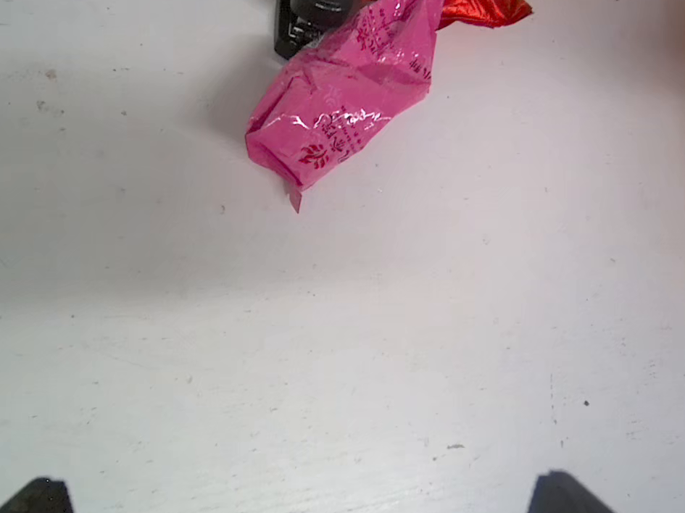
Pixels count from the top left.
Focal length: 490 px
Query: Do you know how wide the pink packet located at 353,80 is?
Result: 5.1 centimeters.
Query: How far is the pink packet located at 353,80 from where the picture was taken?
Result: 21.6 centimeters.
Query: How much does the pink packet located at 353,80 measure along its longest side?
Result: 11.9 centimeters.
